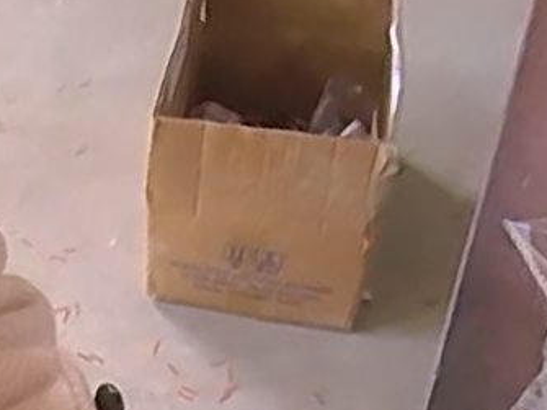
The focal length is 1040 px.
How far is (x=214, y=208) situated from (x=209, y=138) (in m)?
0.093

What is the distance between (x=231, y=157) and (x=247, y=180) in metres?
0.034

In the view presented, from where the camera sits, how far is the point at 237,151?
1.194 metres

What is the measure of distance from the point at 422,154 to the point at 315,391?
2.499 feet

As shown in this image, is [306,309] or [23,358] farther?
[306,309]

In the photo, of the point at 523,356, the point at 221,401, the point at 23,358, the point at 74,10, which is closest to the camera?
the point at 23,358

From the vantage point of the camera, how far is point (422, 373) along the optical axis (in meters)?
1.307

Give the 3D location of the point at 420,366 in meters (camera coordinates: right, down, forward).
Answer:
(0.182, 0.202, 1.319)

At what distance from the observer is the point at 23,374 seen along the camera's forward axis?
1.104 ft

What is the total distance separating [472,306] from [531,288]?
2.7 centimetres

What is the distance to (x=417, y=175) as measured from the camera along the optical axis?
1.577 meters

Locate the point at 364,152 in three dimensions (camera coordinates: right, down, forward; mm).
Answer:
(98, -57, 1159)

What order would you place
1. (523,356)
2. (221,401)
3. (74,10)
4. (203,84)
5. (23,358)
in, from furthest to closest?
(74,10)
(203,84)
(221,401)
(523,356)
(23,358)

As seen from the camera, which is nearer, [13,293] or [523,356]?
[13,293]

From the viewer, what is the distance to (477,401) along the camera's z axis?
44.1cm

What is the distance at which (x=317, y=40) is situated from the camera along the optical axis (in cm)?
148.4

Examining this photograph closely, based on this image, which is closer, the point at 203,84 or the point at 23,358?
the point at 23,358

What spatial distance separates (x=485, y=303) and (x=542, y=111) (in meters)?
0.129

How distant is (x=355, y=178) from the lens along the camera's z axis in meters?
1.181

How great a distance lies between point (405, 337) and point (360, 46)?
0.405 meters

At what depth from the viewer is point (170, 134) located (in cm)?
117.3

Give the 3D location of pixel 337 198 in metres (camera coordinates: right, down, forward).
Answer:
(0.071, -0.007, 1.205)

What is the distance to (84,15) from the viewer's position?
1849mm
